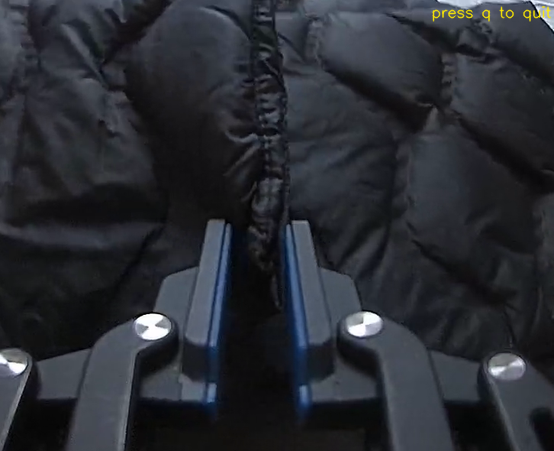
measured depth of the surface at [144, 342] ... 7.5 cm
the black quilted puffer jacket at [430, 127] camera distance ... 19.4 cm
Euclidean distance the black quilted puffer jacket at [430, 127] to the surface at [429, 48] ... 5.6 cm
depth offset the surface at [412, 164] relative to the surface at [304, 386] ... 10.9 cm
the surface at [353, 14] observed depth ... 22.5 cm
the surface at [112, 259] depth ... 13.8 cm
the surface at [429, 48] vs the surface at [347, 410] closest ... the surface at [347, 410]
